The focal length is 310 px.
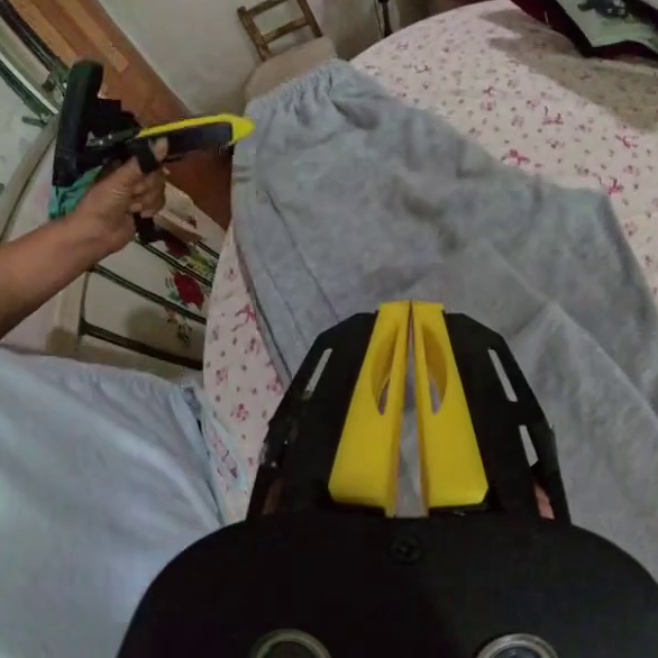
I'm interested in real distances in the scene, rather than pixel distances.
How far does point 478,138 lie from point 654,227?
239 millimetres

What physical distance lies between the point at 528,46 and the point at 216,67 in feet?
6.285

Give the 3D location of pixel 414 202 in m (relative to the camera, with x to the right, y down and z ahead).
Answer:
(0.084, -0.129, 0.295)

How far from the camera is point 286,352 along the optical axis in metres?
0.311

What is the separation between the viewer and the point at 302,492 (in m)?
0.064

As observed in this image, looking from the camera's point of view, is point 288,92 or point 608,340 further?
point 288,92

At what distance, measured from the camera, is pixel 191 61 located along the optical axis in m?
1.421

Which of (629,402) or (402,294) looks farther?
(402,294)

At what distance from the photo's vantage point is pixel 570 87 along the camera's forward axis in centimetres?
28.1

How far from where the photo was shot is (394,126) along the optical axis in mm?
338

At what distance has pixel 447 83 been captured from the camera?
37.7 centimetres

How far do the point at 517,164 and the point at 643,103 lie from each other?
272 mm

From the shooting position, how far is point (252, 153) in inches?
16.32

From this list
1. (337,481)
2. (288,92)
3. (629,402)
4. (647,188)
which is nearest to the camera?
(337,481)

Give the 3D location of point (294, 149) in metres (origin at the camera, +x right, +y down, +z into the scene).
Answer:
(-0.055, -0.238, 0.388)

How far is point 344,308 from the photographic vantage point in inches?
11.85

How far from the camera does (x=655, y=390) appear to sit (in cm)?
15.0

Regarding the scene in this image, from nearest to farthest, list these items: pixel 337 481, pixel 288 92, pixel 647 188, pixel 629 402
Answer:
pixel 337 481
pixel 629 402
pixel 647 188
pixel 288 92

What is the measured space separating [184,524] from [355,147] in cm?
47.0

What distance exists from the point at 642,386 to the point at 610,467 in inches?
2.70

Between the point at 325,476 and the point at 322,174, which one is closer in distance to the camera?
the point at 325,476

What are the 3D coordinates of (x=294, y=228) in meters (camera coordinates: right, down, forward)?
(-0.041, -0.112, 0.347)

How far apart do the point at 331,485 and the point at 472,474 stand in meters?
0.030
